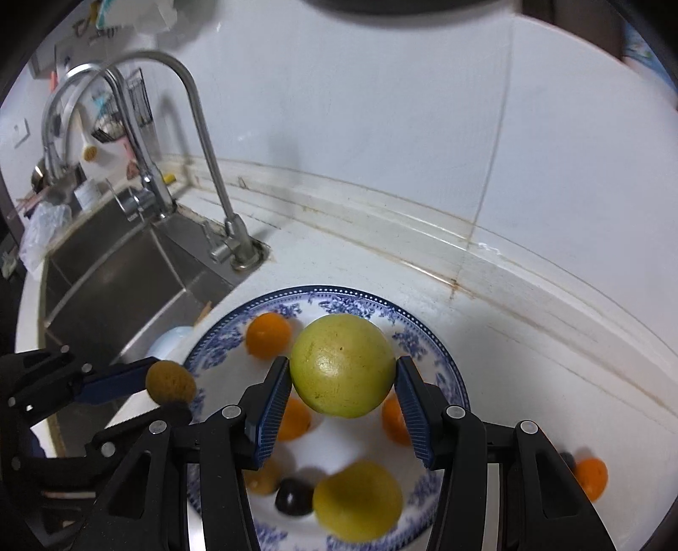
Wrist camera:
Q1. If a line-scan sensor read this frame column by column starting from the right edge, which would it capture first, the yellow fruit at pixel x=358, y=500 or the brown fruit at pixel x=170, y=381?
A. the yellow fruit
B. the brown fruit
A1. A. the yellow fruit

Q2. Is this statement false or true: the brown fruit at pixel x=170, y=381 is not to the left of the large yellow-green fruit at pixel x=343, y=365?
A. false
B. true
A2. A. false

